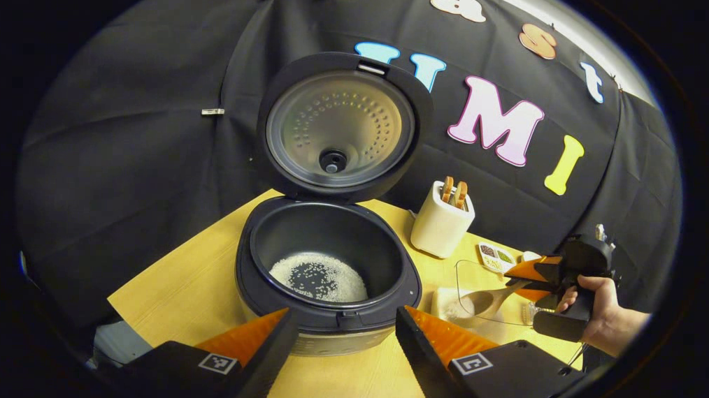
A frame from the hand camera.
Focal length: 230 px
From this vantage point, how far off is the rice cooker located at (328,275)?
13.6 in
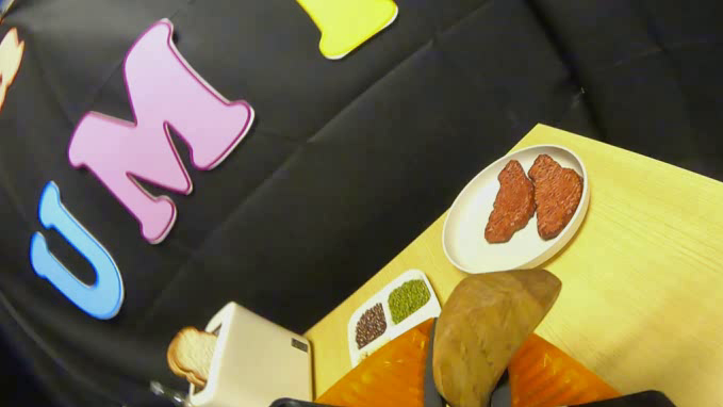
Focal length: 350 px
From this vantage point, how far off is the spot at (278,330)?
20.3 in
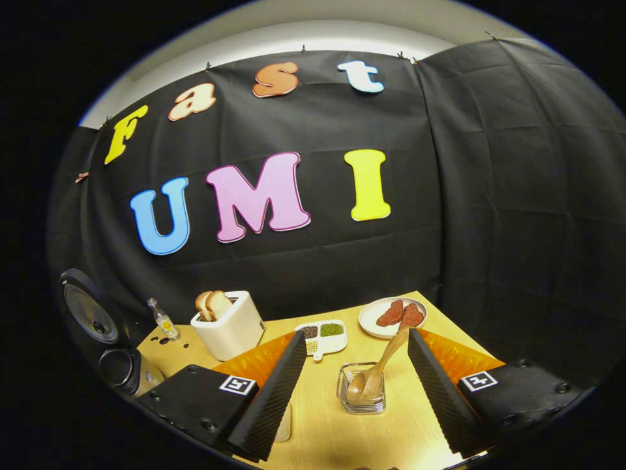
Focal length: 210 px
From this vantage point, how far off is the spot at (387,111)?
30.6 in
